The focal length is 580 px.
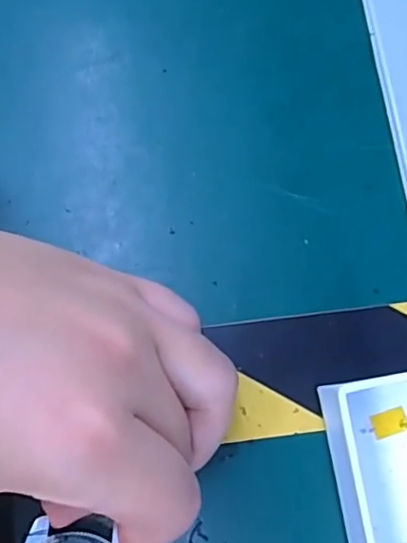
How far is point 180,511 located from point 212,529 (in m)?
0.05

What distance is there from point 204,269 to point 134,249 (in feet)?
0.09

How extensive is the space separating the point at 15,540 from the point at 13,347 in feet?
0.26

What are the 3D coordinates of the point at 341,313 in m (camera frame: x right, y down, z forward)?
(0.048, 0.014, 0.208)

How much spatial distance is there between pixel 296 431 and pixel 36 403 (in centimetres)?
10.1

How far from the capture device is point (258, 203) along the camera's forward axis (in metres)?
0.21

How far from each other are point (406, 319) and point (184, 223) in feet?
0.28

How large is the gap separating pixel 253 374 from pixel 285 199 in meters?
0.07

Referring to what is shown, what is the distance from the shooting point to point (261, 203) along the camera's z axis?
0.21 metres

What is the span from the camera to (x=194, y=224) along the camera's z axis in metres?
0.21

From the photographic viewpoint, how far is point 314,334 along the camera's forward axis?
0.677 feet

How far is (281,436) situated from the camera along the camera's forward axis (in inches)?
7.84

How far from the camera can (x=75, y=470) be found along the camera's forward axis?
5.18 inches

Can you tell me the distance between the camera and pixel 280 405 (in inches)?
7.91

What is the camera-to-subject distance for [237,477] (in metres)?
0.20

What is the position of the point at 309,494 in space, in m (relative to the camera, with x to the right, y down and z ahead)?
(0.034, 0.073, 0.197)

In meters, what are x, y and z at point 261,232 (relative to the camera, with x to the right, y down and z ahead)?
(0.021, -0.015, 0.213)

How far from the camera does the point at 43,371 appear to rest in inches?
5.25
